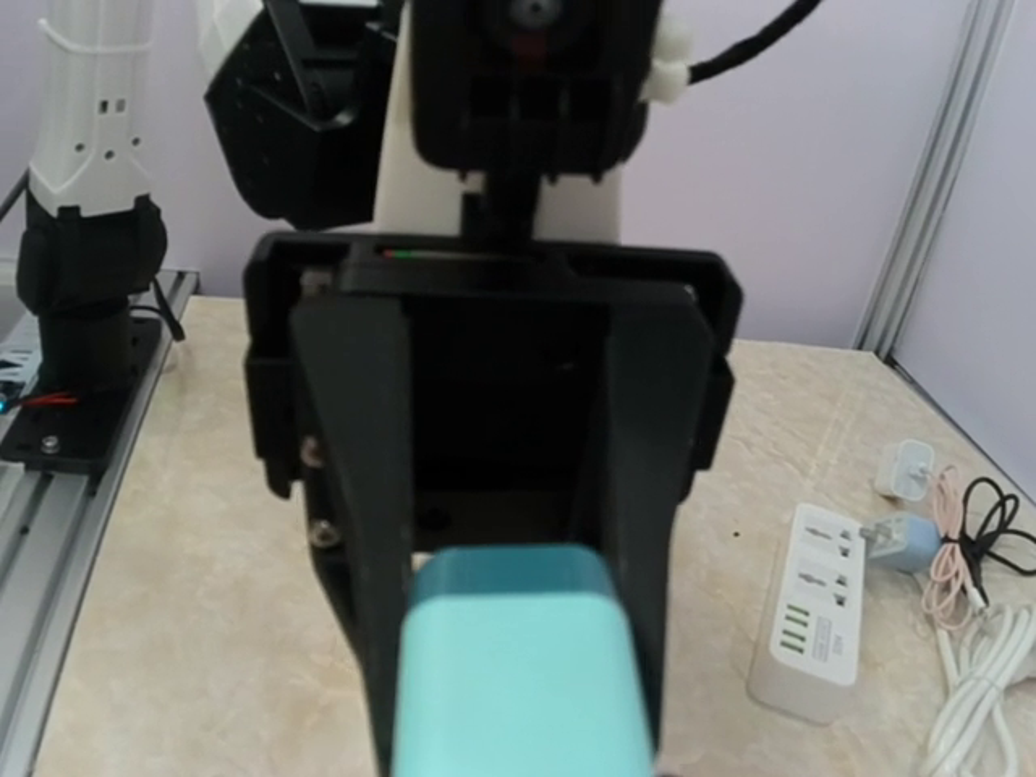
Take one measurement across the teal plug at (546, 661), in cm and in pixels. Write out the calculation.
Actual span ≈ 2.6 cm
Opposite edges: (399, 661), (635, 661)
Apparent span = 635 - 399 = 236 px
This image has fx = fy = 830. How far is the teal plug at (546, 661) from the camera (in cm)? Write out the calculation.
Distance from the camera = focal length · actual span / apparent span = 830 · 2.6 / 236 = 9.1 cm
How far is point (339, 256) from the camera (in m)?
0.162
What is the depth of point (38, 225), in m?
0.444
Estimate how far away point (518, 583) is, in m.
0.097
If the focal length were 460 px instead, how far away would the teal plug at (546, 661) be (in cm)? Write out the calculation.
Distance from the camera = focal length · actual span / apparent span = 460 · 2.6 / 236 = 5.1 cm
